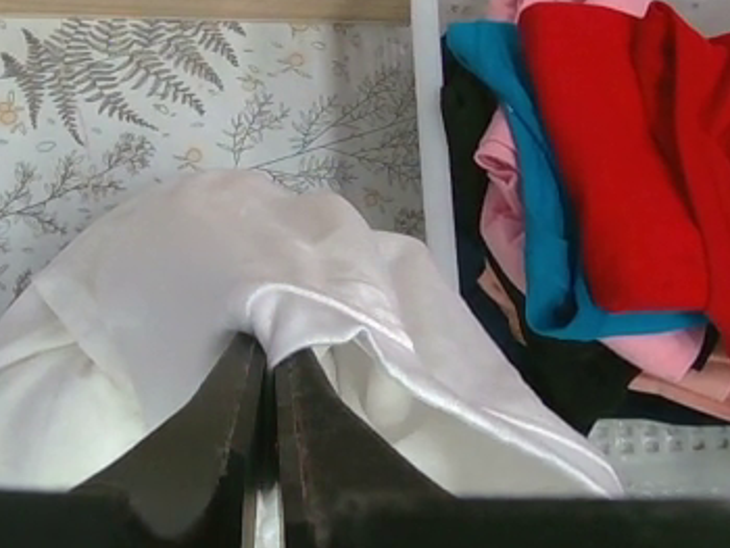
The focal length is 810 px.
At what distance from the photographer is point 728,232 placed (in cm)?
39.1

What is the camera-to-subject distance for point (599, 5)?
0.390 m

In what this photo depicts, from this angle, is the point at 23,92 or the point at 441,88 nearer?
the point at 441,88

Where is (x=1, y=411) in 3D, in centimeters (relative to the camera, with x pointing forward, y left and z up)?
(37.2, 17.4, -6.6)

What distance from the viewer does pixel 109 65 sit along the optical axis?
455mm

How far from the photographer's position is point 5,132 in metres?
0.432

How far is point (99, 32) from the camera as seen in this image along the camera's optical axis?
17.96 inches

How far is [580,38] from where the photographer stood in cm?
38.3

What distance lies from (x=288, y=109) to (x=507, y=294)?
0.175 m

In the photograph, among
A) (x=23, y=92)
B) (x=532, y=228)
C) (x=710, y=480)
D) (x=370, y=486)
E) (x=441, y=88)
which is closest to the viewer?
(x=370, y=486)

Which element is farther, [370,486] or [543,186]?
[543,186]

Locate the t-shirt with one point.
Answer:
(182,292)

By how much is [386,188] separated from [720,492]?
26.0 cm

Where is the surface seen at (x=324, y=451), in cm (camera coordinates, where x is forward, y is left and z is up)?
(9.0, 0.5, -1.9)

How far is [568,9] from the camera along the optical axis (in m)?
0.383

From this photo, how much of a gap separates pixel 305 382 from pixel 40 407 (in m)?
0.304

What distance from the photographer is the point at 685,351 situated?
0.411 meters

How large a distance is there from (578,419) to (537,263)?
125 mm
